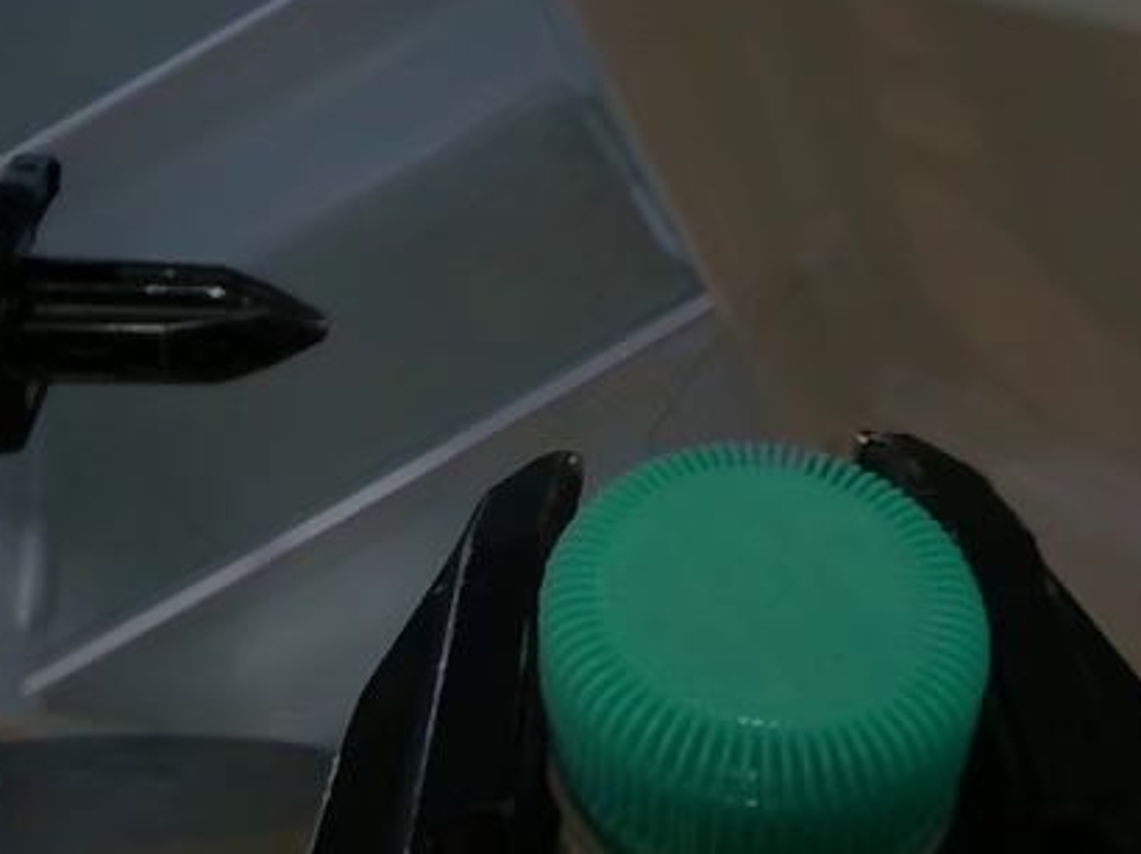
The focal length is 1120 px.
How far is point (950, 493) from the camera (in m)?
0.088
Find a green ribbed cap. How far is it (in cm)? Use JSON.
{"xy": [766, 624], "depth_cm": 6.9}
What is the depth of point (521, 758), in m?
0.067
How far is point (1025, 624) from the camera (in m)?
0.075
